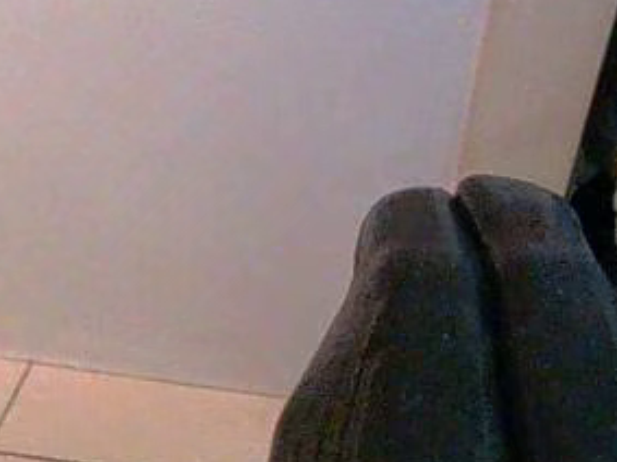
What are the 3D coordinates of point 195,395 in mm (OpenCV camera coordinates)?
(-115, 169, 966)

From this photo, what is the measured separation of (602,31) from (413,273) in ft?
1.99

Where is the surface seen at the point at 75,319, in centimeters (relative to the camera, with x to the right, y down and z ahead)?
(-23.4, 8.7, 94.6)

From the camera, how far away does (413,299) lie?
0.238 feet

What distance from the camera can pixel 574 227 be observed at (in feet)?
0.28

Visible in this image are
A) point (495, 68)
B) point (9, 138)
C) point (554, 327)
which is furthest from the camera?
point (9, 138)

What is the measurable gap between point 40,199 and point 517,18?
18.49 inches

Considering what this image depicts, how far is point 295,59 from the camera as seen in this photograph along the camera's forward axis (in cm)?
69.9

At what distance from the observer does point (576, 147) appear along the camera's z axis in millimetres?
703

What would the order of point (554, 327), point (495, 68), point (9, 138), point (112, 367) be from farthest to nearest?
point (112, 367) → point (9, 138) → point (495, 68) → point (554, 327)

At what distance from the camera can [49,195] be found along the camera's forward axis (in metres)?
0.84

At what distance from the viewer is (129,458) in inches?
36.17

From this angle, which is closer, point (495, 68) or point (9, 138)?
point (495, 68)

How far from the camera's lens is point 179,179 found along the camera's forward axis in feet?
2.63

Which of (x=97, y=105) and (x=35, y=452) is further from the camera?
(x=35, y=452)

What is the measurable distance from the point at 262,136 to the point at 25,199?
24.8cm

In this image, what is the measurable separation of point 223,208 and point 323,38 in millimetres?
205

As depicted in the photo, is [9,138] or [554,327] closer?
[554,327]

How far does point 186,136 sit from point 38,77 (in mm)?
130

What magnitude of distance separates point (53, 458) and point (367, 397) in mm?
912

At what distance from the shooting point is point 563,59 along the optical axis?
65.0cm

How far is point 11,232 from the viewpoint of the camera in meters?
0.88

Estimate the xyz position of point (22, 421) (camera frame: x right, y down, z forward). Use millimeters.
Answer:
(-281, 187, 941)
